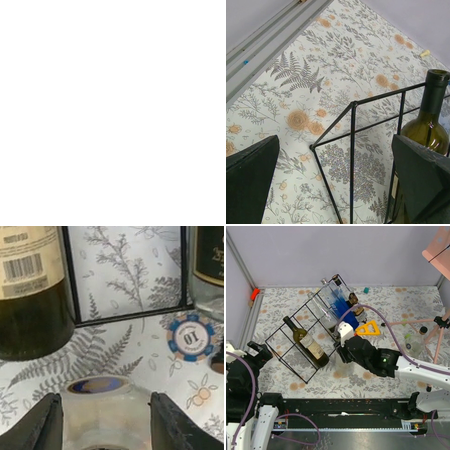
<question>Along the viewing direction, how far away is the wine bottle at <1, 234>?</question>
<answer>Looks like 25.4 cm.</answer>
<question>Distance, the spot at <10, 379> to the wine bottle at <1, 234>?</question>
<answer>It comes to 13.6 cm.</answer>
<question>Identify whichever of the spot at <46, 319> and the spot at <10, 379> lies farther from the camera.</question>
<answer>The spot at <10, 379> is further.</answer>
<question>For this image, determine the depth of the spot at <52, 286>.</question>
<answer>The depth is 28.6 cm.</answer>
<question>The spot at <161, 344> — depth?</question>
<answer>That's 36.4 cm.</answer>
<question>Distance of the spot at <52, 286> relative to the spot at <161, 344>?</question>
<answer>11.9 cm or so.</answer>
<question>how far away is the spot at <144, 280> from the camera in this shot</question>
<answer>The depth is 37.6 cm.</answer>
